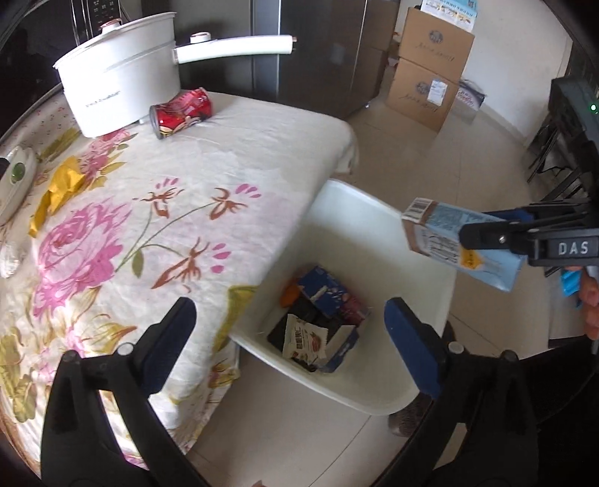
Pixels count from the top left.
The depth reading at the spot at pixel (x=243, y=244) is 173 mm.
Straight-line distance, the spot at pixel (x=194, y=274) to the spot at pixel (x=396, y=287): 317 mm.
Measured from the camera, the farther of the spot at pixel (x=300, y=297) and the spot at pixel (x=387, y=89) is the spot at pixel (x=387, y=89).
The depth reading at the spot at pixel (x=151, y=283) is 151 mm.
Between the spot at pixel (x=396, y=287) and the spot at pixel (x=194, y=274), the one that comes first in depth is the spot at pixel (x=194, y=274).
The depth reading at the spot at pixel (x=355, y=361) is 377 mm.
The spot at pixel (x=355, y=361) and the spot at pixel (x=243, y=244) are 348 mm apart.
